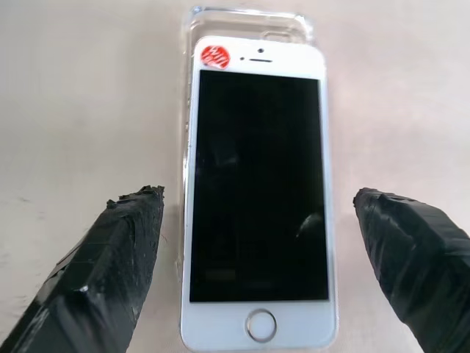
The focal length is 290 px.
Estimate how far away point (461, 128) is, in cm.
13.2
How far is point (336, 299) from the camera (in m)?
0.102
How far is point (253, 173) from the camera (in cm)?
10.6
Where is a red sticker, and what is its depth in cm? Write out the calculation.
Location: (214, 56)
Edge pixels: (200, 52), (230, 59)
Size in the image = √((230 − 200)² + (59 − 52)²) = 31 px
Actual size ≈ 1.2 cm
Depth = focal length × actual size / size in the image = 290 × 1.2 / 31 = 11.2 cm
